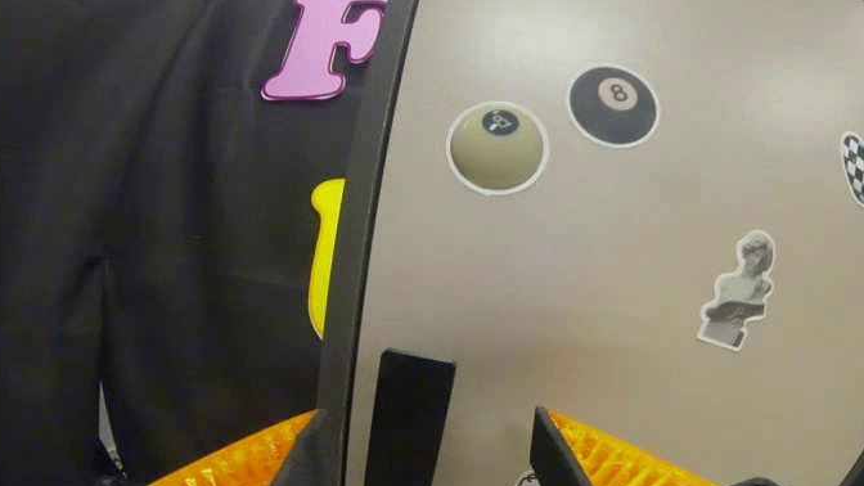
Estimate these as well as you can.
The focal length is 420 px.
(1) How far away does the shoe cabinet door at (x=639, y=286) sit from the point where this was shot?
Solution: 16.7 centimeters
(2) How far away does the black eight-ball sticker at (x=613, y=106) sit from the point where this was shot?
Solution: 17.2 centimeters
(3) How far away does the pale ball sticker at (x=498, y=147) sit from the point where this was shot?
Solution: 18.0 centimeters
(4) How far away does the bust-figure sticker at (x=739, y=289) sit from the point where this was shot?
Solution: 15.8 centimeters
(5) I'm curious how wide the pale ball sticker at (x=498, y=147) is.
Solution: 4.3 centimeters
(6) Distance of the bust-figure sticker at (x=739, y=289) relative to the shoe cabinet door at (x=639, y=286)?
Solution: 5.2 centimeters
